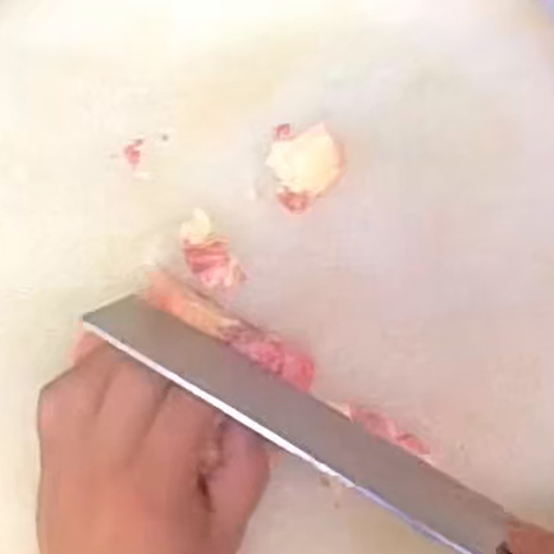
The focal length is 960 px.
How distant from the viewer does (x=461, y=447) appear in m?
0.46

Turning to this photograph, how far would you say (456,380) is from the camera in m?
0.47

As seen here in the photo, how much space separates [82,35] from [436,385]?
24.2cm

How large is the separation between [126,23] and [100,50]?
0.02 m

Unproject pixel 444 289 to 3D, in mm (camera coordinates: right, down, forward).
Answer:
(82, 6, 473)

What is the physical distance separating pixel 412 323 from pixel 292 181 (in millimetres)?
91

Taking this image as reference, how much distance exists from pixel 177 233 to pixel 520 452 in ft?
0.64

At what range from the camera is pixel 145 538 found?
0.39 meters

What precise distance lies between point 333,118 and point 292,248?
6.7cm

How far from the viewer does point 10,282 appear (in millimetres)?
473

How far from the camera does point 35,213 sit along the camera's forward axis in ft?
1.55

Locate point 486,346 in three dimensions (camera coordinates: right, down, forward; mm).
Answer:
(102, 34, 470)

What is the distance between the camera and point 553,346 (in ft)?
1.53

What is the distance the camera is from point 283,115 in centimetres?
47.2

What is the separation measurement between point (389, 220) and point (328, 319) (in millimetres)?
57

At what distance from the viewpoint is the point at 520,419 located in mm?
464

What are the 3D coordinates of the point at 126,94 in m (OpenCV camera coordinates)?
(-0.074, -0.089, 0.469)

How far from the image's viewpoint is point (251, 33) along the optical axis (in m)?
0.47
